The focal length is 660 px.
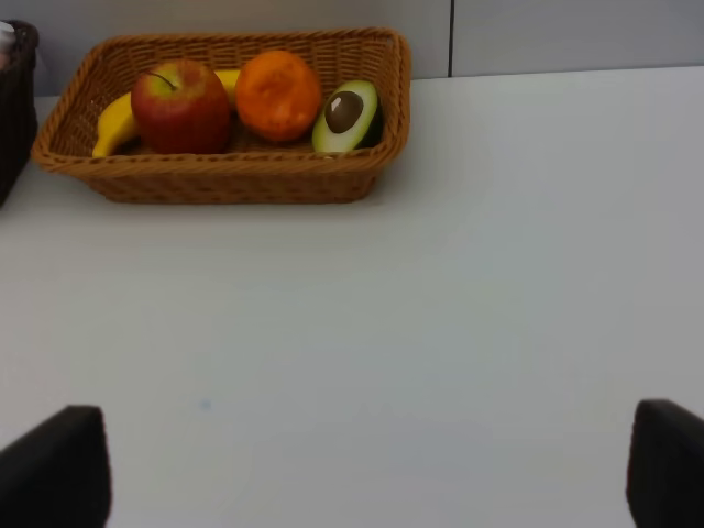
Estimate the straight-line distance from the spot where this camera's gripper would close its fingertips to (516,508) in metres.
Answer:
0.287

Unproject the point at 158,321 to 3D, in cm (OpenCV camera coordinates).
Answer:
(-13.8, 3.9, 48.2)

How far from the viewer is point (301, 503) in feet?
1.260

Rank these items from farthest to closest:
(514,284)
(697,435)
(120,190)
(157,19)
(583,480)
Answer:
(157,19) > (120,190) > (514,284) > (583,480) > (697,435)

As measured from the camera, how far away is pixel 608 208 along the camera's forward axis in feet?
1.716

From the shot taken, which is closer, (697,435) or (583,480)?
(697,435)

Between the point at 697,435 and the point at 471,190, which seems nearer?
the point at 697,435

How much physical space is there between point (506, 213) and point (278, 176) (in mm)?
182

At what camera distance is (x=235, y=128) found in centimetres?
60.8

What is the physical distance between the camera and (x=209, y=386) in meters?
0.441

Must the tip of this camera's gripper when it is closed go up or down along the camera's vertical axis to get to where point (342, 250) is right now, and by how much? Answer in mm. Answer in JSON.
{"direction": "up", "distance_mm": 45}

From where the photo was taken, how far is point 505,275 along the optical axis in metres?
0.486

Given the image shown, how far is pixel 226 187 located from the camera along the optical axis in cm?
52.7

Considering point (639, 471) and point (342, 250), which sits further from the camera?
point (342, 250)

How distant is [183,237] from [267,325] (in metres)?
0.121

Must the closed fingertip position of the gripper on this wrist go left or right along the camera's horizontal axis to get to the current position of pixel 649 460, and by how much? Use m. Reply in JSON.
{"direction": "right", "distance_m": 0.046}

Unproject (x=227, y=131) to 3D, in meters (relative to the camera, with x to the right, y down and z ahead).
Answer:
(-0.106, -0.118, 0.575)

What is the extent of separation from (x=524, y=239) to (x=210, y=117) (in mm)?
271

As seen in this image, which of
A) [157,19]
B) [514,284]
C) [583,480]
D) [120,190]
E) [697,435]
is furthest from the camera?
[157,19]

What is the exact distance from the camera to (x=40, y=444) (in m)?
0.100

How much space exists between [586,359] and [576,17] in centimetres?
34.1

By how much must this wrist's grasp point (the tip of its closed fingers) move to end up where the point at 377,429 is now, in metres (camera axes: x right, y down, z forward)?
(0.013, 0.069, 0.291)

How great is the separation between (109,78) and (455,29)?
0.324 metres

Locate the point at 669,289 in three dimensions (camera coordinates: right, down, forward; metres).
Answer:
(0.222, 0.015, 0.465)

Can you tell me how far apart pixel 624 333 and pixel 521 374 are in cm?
7.7

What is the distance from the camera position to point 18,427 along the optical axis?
432mm

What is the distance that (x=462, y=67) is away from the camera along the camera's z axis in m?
0.652
